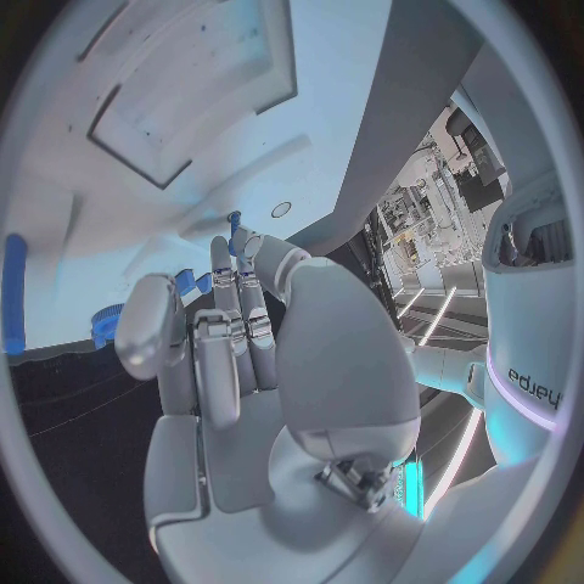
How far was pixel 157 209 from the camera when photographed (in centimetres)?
8.1

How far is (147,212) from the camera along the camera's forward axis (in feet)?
0.253

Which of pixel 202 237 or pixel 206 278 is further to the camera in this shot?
pixel 206 278

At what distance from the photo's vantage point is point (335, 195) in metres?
0.205

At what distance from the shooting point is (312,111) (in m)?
0.078

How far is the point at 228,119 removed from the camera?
4.8 centimetres

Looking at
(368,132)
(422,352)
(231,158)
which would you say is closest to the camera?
(231,158)

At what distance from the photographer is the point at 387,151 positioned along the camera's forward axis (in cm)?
15.6

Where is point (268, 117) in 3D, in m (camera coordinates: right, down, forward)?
(-0.010, -0.075, 0.070)

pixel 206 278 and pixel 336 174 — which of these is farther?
pixel 206 278

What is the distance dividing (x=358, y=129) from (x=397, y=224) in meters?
3.867

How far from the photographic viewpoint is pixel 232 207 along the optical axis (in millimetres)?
120

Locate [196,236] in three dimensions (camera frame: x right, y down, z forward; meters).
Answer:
(-0.076, -0.037, 0.126)

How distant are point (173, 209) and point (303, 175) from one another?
109 mm

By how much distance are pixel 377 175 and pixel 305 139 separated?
17.8cm

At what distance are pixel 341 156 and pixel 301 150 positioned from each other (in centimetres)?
5.4

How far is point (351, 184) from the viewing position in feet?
0.649

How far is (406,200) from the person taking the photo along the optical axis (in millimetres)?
2574

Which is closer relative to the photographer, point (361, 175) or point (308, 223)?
point (361, 175)

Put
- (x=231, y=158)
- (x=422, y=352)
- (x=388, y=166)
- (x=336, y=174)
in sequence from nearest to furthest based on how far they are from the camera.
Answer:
(x=231, y=158) → (x=336, y=174) → (x=388, y=166) → (x=422, y=352)

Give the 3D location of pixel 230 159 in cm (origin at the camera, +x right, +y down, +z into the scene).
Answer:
(-3.3, -6.2, 8.3)

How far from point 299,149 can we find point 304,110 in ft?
0.094
